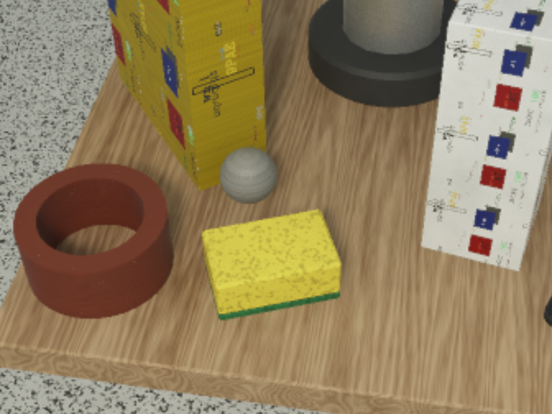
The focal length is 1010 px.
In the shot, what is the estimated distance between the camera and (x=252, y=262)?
67.6 cm

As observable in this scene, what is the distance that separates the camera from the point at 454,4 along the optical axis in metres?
0.89

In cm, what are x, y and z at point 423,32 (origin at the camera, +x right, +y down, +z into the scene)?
(11.9, -14.2, 83.2)

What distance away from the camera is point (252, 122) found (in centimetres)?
75.9

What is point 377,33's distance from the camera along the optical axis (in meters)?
0.83

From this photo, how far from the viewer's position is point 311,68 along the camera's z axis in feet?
2.88

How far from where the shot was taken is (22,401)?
1586 millimetres

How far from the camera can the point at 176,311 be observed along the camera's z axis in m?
0.69

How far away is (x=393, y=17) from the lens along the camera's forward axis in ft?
2.67

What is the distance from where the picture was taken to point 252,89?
738 millimetres

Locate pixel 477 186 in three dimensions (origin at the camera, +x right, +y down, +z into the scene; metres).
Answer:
(0.133, -0.013, 0.674)

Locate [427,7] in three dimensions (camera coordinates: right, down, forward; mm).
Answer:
(120, -158, 817)
